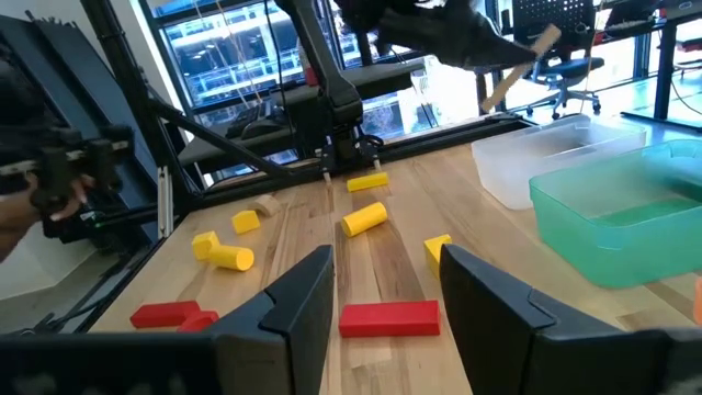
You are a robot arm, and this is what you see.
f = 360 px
For the red block at pixel <408, 318>, the width is 2.8 cm.
The real-world length of the red block at pixel <408, 318> comes to approximately 8.9 cm.
Along the camera's viewing axis, the red block at pixel <408, 318> is 31.2 cm out.
